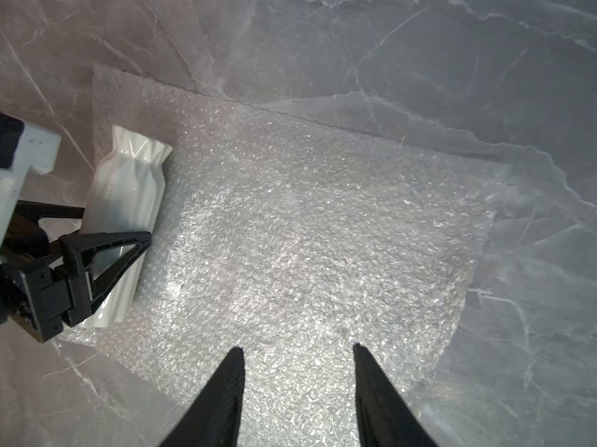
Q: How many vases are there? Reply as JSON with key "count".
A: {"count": 1}
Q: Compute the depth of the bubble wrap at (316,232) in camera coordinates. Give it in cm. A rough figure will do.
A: 23 centimetres
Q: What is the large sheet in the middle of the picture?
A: It is a sheet of clear bubble wrap.
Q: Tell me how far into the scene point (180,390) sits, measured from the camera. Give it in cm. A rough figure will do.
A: 28 centimetres
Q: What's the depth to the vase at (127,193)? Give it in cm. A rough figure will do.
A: 24 centimetres
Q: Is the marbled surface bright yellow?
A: No, it's grey.
